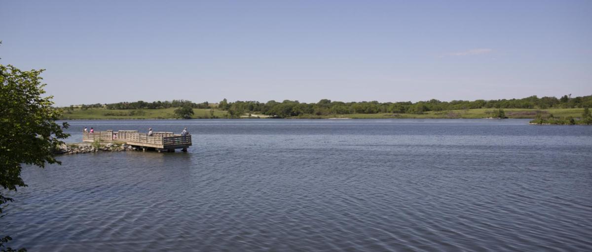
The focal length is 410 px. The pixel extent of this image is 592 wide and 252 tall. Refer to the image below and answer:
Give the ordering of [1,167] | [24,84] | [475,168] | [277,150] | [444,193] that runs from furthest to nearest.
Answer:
[277,150]
[475,168]
[444,193]
[24,84]
[1,167]

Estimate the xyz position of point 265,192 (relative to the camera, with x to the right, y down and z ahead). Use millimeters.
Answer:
(-1739, 3771, 23172)

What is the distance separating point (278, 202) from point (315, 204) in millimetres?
1873

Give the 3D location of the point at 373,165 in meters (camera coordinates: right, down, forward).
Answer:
(6.78, 3.42, 35.84)

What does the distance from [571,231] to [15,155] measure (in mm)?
19963

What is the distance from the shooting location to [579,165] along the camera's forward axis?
1375 inches

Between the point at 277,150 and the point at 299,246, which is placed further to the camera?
the point at 277,150

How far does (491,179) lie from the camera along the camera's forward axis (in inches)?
1101

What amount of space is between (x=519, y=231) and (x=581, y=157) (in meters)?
32.1

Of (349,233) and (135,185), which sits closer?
(349,233)

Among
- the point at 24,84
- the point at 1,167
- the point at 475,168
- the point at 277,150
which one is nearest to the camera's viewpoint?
the point at 1,167

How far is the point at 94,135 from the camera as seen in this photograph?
53938mm

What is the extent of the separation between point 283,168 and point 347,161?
7631mm

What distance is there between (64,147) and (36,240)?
33873mm

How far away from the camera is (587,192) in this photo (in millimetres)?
23125

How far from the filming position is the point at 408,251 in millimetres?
13578

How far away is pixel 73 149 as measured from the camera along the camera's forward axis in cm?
4491

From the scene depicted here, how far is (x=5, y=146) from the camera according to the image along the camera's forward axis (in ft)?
42.9

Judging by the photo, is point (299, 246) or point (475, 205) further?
point (475, 205)

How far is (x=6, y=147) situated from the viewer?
515 inches

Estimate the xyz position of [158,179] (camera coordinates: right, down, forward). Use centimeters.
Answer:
(-945, 363, 2814)

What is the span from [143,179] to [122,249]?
14.7 m

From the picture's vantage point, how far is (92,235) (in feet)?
50.2
